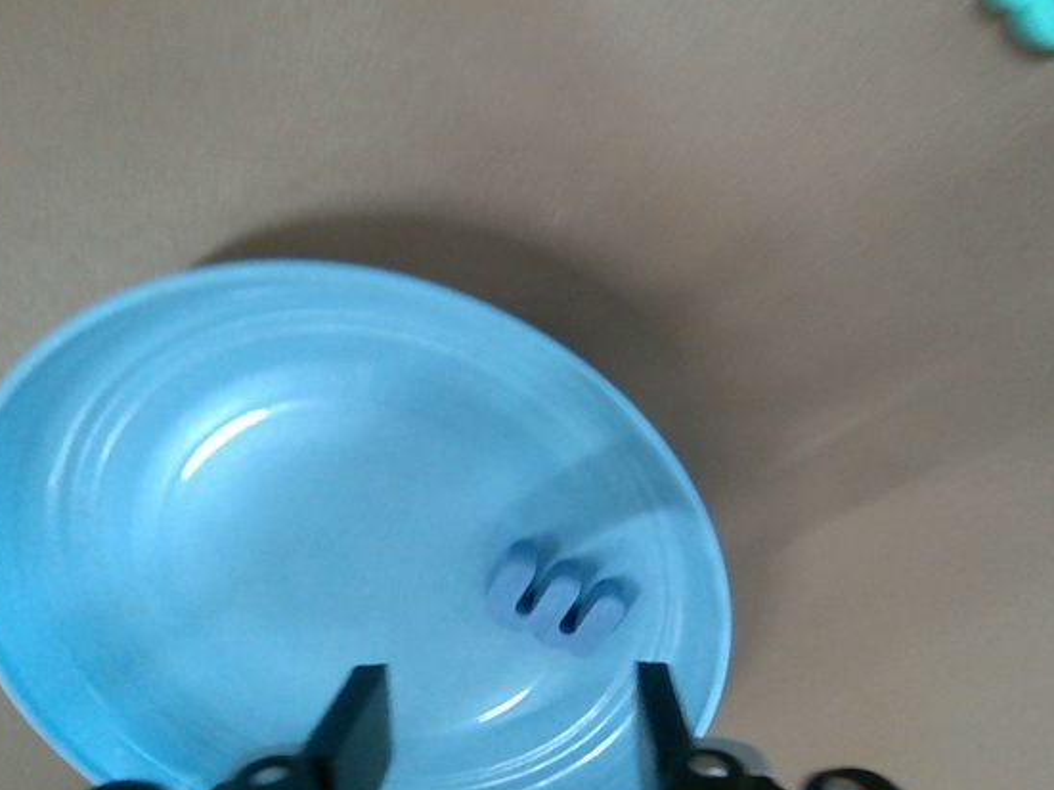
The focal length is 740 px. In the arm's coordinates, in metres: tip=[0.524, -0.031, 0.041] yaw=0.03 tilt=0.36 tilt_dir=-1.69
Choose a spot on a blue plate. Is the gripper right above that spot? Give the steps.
Blue plate: at (257, 482)
Going straight down, the gripper lands at: (528, 586)
Offset right in the picture: about -0.071 m
Offset up in the picture: about 0.029 m
Picture right, in the arm's axes = (cos(yaw), sin(yaw)) = (cos(0.03), sin(0.03)) = (1.000, 0.030)
Picture up, in the arm's axes = (-sin(yaw), cos(yaw)) = (-0.030, 1.000)
Move = offset right * picture right + offset up * picture up = -0.071 * (1.000, 0.030) + 0.029 * (-0.030, 1.000) = (-0.072, 0.027) m
Target = tip + move = (0.524, -0.031) + (-0.072, 0.027) = (0.452, -0.004) m
Length of the move = sqrt((-0.072)^2 + 0.027^2) = 0.077 m
Lined up (within 0.02 m)? 0.077 >= 0.02, so no
